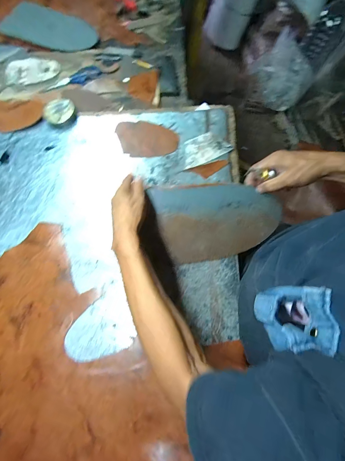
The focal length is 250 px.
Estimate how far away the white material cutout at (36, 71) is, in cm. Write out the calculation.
Opposite edges: (4, 75), (60, 65)
True span ≈ 16.7 cm
Span in pixels = sqrt((60 - 4)^2 + (75 - 65)^2) = 57 px
Depth = focal length * true span / span in pixels = 250 * 16.7 / 57 = 73.2 cm
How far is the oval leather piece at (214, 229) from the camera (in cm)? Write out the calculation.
Opposite edges: (157, 224), (281, 218)
True span ≈ 24.6 cm
Span in pixels = sqrt((281 - 157)^2 + (224 - 218)^2) = 124 px
Depth = focal length * true span / span in pixels = 250 * 24.6 / 124 = 49.6 cm
